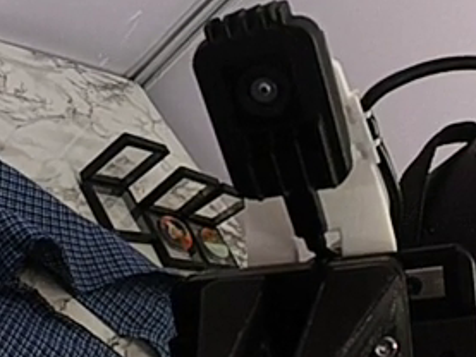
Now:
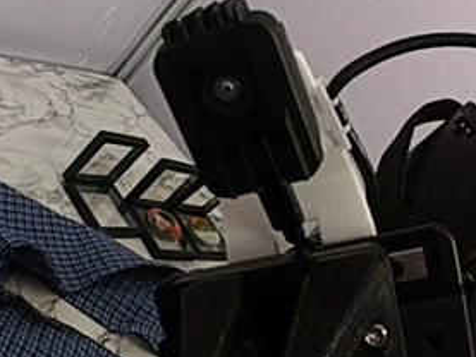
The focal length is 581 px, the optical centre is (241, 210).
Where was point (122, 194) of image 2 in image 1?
[137, 199]
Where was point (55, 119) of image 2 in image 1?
[75, 117]
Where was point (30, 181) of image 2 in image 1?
[47, 176]
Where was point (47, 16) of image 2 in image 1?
[73, 12]
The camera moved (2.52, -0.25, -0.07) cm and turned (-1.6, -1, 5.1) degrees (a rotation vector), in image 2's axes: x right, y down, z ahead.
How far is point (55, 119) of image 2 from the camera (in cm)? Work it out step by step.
Match in image 1: (75, 117)
Lens distortion: too large to triangulate
Estimated depth ≈ 65.1 cm
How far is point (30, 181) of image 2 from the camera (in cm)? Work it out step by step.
Match in image 1: (47, 176)
Lens distortion: too large to triangulate
Estimated depth ≈ 53.0 cm
